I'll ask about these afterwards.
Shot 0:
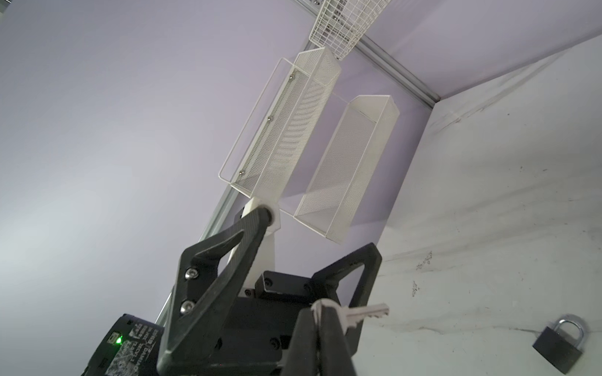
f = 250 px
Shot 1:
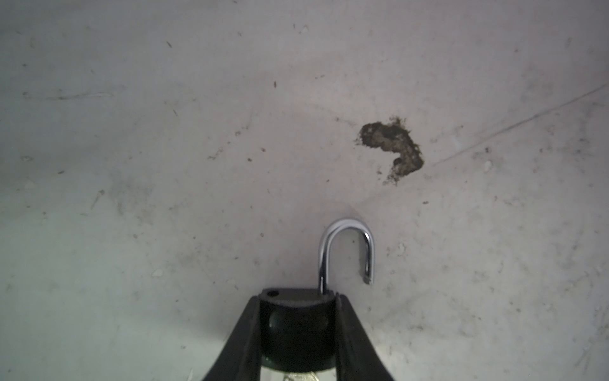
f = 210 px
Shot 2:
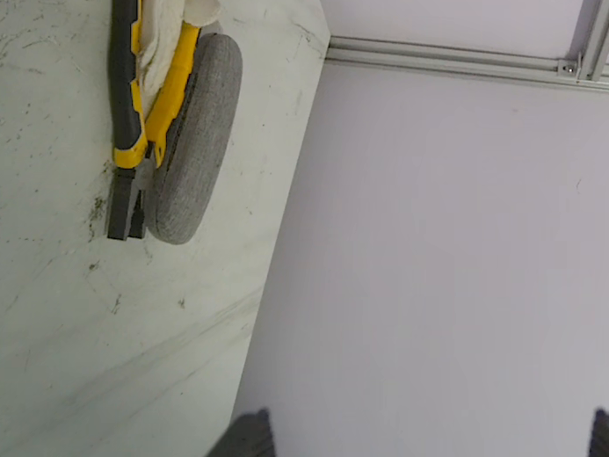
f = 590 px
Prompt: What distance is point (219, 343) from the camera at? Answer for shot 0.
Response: Looks like 15.1 cm.

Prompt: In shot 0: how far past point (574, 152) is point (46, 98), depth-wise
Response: Approximately 21.1 cm.

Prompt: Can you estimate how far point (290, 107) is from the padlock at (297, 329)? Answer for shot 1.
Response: It comes to 8.7 cm.

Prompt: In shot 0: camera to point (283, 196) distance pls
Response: Close to 63.0 cm.

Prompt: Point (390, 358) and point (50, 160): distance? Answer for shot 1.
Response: It comes to 17.9 cm.

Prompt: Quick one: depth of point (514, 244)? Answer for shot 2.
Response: Depth: 77.1 cm.

